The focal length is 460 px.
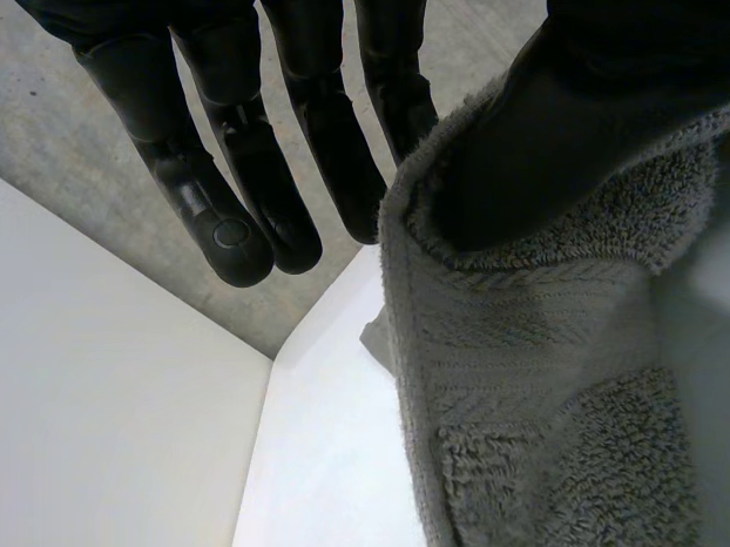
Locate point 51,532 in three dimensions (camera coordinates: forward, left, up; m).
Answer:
(0.333, 0.228, -0.188)

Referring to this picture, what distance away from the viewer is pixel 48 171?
2.076 ft

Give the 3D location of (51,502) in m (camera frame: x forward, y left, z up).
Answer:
(0.347, 0.238, -0.174)

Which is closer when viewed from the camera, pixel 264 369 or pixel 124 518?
pixel 124 518

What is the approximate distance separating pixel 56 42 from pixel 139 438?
0.503 m

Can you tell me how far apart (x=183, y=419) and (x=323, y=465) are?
220 mm

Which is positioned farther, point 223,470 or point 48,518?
point 223,470

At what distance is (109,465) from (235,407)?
0.184 meters

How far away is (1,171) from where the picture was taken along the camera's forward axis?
2.063 ft

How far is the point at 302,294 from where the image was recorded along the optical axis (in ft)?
2.340

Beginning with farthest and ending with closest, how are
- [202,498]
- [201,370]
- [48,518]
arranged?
1. [201,370]
2. [202,498]
3. [48,518]

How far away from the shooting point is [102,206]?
652 millimetres

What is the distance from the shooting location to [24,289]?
0.495 meters

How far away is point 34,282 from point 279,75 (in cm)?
38.8

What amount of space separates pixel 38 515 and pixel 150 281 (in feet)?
1.281

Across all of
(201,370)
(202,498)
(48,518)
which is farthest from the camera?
(201,370)

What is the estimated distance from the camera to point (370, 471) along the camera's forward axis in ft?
0.993

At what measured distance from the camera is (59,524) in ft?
1.115

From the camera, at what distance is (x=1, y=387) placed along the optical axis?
394 millimetres

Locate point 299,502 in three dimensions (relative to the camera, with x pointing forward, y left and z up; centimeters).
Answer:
(34.7, 4.9, -17.4)

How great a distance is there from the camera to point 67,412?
16.36 inches

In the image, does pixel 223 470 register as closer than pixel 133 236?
Yes

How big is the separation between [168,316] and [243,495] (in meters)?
0.285
